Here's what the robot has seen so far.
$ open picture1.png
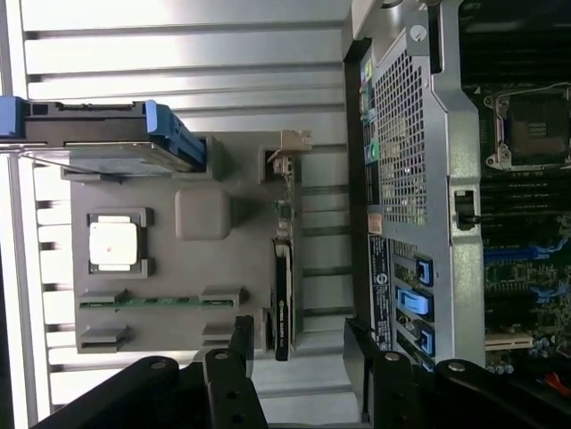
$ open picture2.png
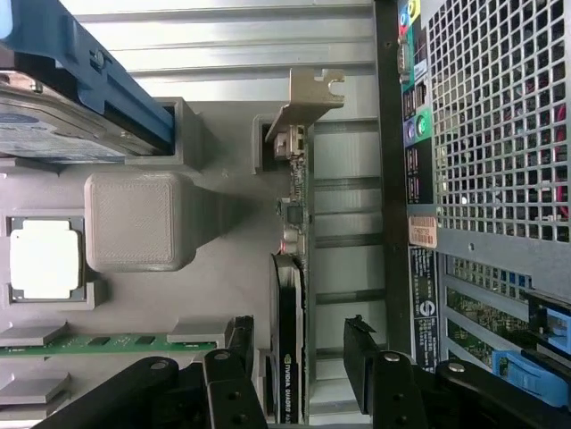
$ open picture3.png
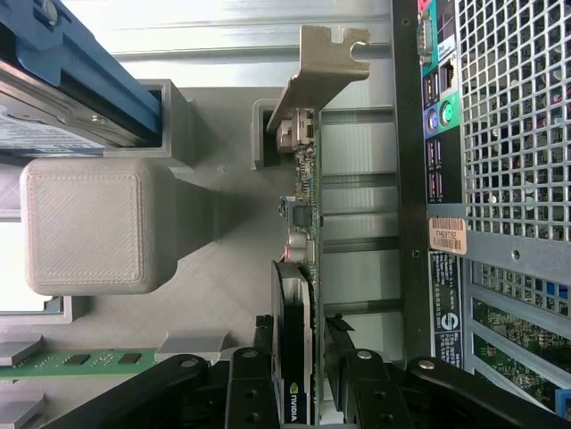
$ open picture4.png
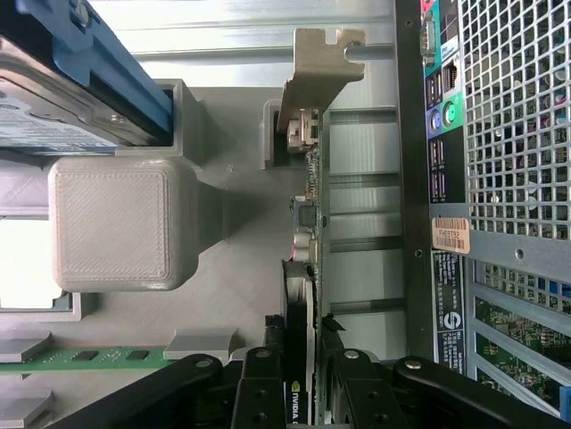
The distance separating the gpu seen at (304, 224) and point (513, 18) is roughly 11.3 cm.
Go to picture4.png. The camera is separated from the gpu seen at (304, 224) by 15.1 cm.
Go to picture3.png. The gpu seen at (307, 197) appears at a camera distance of 14.4 cm.
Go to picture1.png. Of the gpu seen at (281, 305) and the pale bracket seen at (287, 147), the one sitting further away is the gpu.
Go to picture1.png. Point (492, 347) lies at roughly 32.0 cm from the camera.
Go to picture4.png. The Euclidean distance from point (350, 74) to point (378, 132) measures 12.4 cm.
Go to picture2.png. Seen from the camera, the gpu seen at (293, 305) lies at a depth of 16.4 cm.
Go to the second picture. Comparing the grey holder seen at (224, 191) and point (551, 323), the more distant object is the grey holder seen at (224, 191).
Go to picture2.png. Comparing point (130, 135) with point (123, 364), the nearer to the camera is point (130, 135).
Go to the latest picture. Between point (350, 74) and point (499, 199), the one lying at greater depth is point (499, 199).
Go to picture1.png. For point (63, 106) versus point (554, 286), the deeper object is point (554, 286).
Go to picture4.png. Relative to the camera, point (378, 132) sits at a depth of 22.1 cm.
